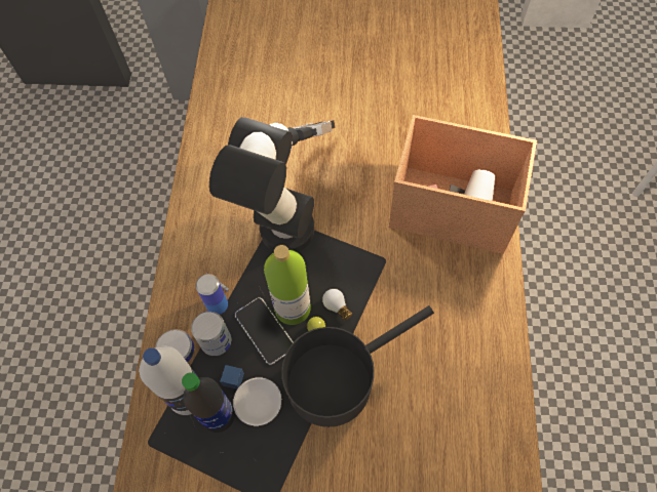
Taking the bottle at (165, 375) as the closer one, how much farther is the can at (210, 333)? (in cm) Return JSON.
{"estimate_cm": 19}
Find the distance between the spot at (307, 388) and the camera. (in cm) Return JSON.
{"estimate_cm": 147}
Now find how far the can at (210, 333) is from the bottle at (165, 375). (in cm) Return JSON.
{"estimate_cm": 21}
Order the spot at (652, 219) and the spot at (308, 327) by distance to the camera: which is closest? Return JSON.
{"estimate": "spot at (308, 327)"}
